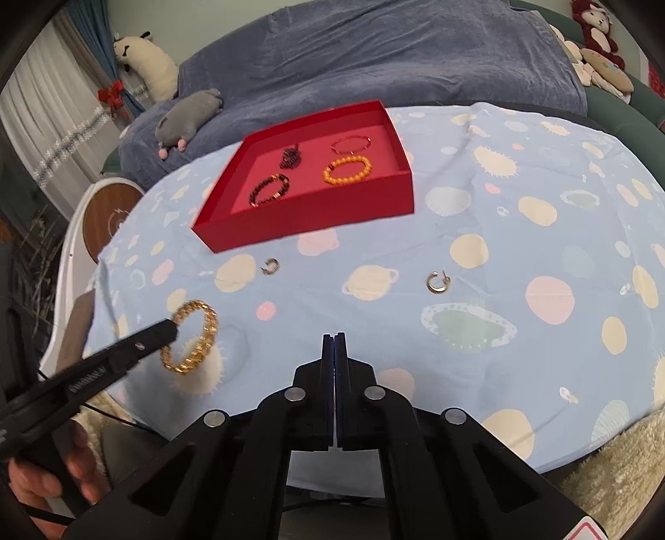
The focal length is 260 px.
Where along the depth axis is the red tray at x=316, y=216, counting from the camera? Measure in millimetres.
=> 245
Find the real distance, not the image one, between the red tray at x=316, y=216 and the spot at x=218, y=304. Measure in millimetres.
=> 133
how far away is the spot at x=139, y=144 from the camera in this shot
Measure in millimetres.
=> 892
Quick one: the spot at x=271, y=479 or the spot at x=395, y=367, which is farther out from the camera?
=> spot at x=395, y=367
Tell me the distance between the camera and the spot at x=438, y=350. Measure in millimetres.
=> 162
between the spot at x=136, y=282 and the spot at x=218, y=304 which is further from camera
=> spot at x=136, y=282
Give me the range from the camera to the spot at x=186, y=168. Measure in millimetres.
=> 571
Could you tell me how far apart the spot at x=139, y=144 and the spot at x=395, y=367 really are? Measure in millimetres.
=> 1461
